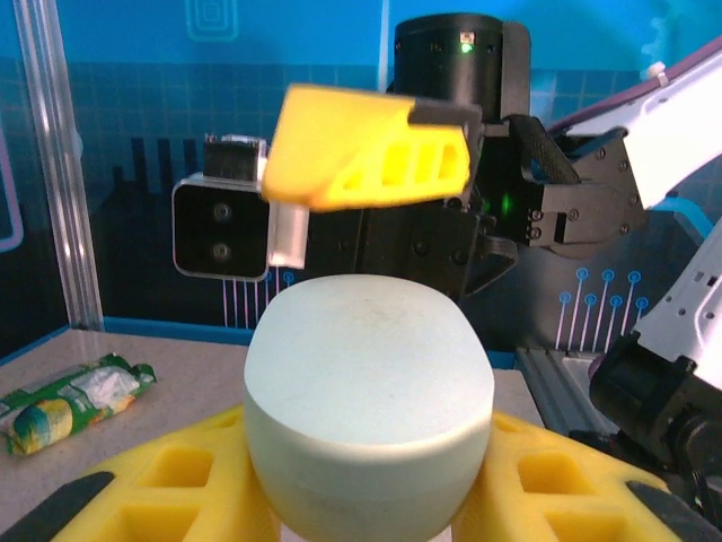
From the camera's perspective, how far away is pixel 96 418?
0.472 m

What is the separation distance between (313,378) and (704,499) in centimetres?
41.8

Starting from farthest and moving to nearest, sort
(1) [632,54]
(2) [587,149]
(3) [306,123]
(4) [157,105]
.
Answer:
(4) [157,105] → (1) [632,54] → (2) [587,149] → (3) [306,123]

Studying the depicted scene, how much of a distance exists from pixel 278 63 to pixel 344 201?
1.969 feet

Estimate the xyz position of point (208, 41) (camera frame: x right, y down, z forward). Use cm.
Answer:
(-21.8, -32.7, 62.2)

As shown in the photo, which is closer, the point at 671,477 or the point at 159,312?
the point at 671,477

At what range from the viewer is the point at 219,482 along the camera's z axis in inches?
2.39

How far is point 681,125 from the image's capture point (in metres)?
0.250

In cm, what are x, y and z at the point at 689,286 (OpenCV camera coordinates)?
(25.1, 1.2, 33.2)

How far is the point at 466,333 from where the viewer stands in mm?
77

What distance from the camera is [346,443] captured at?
0.056 m

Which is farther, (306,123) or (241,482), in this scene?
(306,123)

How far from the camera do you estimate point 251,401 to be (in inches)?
2.53

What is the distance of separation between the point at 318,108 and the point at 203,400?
0.497 metres

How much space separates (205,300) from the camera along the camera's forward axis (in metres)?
0.741

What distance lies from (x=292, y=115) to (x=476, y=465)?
0.278 feet

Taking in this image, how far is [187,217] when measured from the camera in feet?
0.607

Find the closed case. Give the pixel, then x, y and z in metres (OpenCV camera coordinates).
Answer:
(367,384), at (0.001, 0.017, 0.064)
